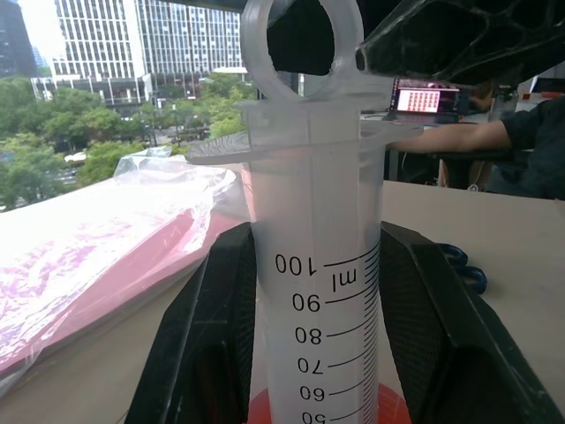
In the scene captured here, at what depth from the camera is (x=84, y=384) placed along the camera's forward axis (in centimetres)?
21.4

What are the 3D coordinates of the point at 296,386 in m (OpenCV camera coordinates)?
(0.004, 0.047, 0.094)

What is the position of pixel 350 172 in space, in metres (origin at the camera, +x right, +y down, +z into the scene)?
(0.016, -0.009, 0.077)

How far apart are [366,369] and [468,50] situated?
3.20 inches

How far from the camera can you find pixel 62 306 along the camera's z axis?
9.99 inches

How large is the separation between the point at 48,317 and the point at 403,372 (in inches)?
10.01

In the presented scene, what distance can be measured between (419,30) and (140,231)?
1.137ft

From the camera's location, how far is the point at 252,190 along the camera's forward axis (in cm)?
8.6

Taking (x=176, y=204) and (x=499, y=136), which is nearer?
(x=176, y=204)

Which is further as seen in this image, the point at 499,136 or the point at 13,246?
the point at 499,136

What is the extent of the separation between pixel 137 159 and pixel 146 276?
0.259 metres

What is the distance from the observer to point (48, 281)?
0.282 meters

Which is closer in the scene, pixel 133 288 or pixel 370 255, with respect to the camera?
pixel 370 255

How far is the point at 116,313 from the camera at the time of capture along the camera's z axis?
269 mm

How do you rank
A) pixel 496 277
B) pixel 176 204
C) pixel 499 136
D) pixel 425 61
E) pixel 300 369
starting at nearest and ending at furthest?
1. pixel 425 61
2. pixel 300 369
3. pixel 496 277
4. pixel 176 204
5. pixel 499 136

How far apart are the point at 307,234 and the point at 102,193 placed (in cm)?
47.3

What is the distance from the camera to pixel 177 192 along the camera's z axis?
0.447m

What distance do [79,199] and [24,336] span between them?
0.902ft

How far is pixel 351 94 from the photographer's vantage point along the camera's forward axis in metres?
0.077

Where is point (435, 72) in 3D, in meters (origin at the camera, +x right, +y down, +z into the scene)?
(0.030, -0.028, 0.067)

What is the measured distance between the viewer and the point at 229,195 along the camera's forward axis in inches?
16.86

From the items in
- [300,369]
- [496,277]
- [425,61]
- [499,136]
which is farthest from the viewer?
[499,136]

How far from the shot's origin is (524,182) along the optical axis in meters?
0.810
